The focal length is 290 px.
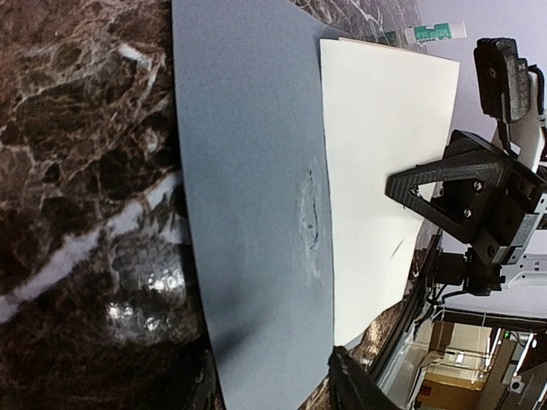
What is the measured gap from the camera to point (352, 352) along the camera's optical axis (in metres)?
0.20

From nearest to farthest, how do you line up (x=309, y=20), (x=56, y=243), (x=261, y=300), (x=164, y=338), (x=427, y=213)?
(x=56, y=243)
(x=164, y=338)
(x=261, y=300)
(x=309, y=20)
(x=427, y=213)

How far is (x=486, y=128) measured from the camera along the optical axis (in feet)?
1.72

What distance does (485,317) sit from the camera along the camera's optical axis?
23.72 inches

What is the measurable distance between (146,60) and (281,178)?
69 millimetres

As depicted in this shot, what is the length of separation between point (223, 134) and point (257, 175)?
0.071 ft

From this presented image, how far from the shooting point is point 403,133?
0.524 feet

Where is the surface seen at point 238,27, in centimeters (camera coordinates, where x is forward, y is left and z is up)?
(9.7, 1.1, 6.8)

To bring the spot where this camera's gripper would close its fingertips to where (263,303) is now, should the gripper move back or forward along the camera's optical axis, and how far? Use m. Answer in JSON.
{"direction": "forward", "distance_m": 0.022}

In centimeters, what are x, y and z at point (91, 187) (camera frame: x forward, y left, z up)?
(6.4, 4.3, 0.5)

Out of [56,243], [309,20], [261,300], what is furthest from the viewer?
[309,20]

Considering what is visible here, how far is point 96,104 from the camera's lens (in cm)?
6.2

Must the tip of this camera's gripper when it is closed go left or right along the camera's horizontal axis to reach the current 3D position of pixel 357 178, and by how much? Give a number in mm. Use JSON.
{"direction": "right", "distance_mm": 51}

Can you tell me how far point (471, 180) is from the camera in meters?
0.17

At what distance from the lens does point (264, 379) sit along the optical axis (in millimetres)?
117

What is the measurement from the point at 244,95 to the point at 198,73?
21 mm

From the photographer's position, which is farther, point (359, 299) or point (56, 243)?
point (359, 299)

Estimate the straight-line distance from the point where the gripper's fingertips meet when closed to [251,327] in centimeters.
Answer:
2.0

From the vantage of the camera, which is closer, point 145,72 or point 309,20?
point 145,72

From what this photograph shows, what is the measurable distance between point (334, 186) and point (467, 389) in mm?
6212

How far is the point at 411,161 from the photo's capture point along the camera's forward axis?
0.17 meters

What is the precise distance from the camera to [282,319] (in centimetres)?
12.5

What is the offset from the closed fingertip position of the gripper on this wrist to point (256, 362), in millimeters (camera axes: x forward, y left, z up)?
(20, 6, -12)

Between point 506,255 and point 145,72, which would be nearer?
point 145,72

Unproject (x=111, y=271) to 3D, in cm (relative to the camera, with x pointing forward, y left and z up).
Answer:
(6.8, 4.0, -1.7)

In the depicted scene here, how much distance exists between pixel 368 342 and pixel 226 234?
20.8 centimetres

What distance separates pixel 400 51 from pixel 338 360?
15.6 centimetres
